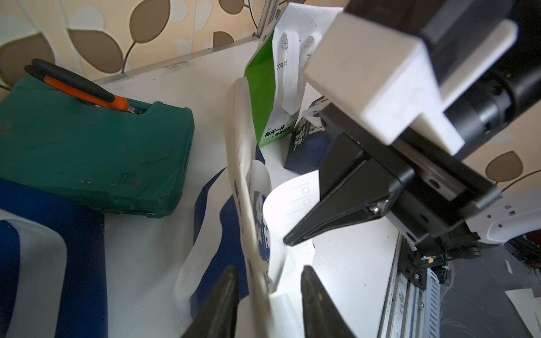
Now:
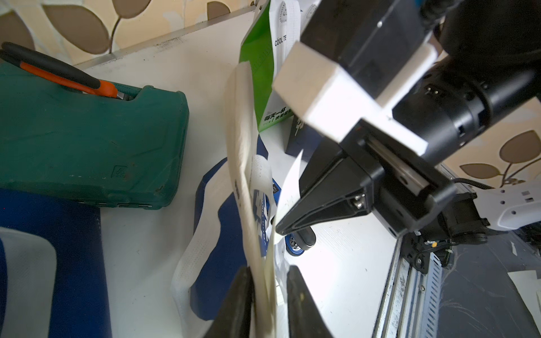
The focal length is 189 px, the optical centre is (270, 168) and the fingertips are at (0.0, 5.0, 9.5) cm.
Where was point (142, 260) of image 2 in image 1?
[142, 269]
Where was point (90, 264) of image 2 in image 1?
[94, 267]
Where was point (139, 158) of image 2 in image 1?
[147, 167]
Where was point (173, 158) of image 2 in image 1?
[178, 168]
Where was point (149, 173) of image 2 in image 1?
[155, 181]
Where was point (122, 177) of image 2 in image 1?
[129, 184]
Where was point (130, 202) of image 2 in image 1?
[134, 209]
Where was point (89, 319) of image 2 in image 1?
[90, 322]
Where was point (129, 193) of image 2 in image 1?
[135, 200]
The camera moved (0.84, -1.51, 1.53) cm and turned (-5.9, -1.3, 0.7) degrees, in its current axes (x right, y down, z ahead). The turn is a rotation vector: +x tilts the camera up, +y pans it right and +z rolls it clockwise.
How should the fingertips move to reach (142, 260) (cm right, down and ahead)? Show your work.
Match in image 1: (142, 269)
Lens distortion: small
Corrected for the turn = (142, 269) rotated by (5.9, 1.3, -0.7) degrees = (155, 245)
Disparity in y = 245 - 260 = -15 px
Pixels from centre = 245 - 168 = 77 px
Depth = (focal length * move down - pixels from centre * move ahead) / disparity = (189 * (-1.51) - 77 * 1.53) / (-15) = (-285.39 - 117.81) / (-15) = -403.2 / (-15) = 26.9 cm
Right of the camera: about -18.2 cm
Down from the camera: about 12.2 cm
From the fingertips = (right, down, depth) - fingertips = (-18.2, 12.2, 26.9) - (0.0, 5.0, 9.5) = (-18.2, 7.2, 17.4) cm
Between the fingers? no
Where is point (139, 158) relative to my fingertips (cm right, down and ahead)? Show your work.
Match in image 1: (147, 167)
Lens distortion: small
Corrected for the turn = (147, 167) rotated by (5.9, 1.3, -0.7) degrees = (152, 149)
Disparity in x = 152 - 139 = 13 px
Pixels from centre = 152 - 270 = -118 px
Depth = (focal length * move right - pixels from centre * move ahead) / disparity = (189 * 0.84 - (-118) * 1.53) / 13 = (158.76 - (-180.54)) / 13 = 339.3 / 13 = 26.1 cm
Right of the camera = (x - centre x) * depth / focal length = (139 - 270) * 26.1 / 189 = -18.1 cm
Down from the camera = (y - centre y) * depth / focal length = (158 - 168) * 26.1 / 189 = -1.4 cm
From the fingertips = (right, down, depth) - fingertips = (-18.1, -1.4, 26.1) - (0.0, 5.0, 9.5) = (-18.1, -6.4, 16.6) cm
Between the fingers? no
